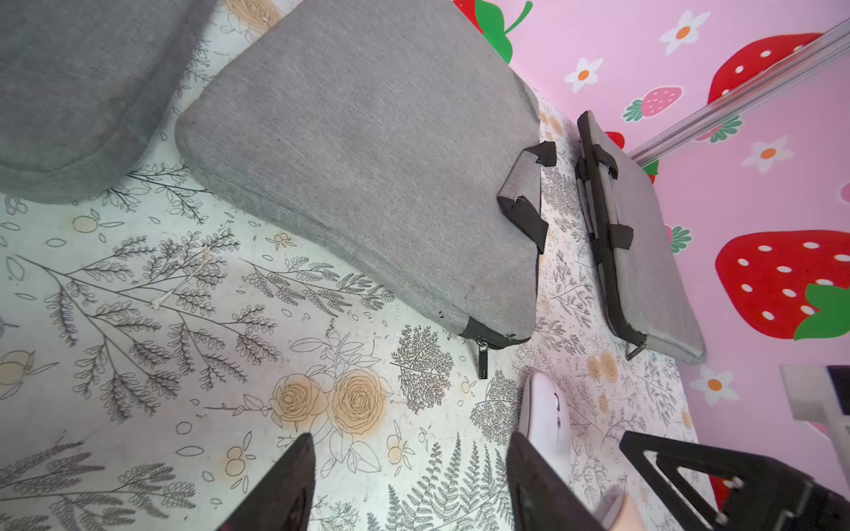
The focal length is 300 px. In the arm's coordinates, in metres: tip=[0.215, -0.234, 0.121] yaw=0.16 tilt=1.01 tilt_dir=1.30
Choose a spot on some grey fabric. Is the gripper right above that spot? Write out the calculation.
Grey fabric: at (93, 58)
Spot straight below the gripper: (315, 430)
Offset right in the picture: about -0.141 m
Offset up in the picture: about 0.161 m
Picture right, in the arm's axes = (cos(yaw), sin(yaw)) = (cos(0.16), sin(0.16)) = (0.987, 0.159)
Picture up, in the arm's axes = (-sin(yaw), cos(yaw)) = (-0.159, 0.987)
Move = offset right * picture right + offset up * picture up = -0.141 * (0.987, 0.159) + 0.161 * (-0.159, 0.987) = (-0.165, 0.136) m
Goal = tip + move = (0.215, -0.234) + (-0.165, 0.136) = (0.050, -0.098) m
Distance to move = sqrt((-0.165)^2 + 0.136^2) = 0.214 m
Lined up (within 0.02 m)? 0.214 >= 0.02, so no
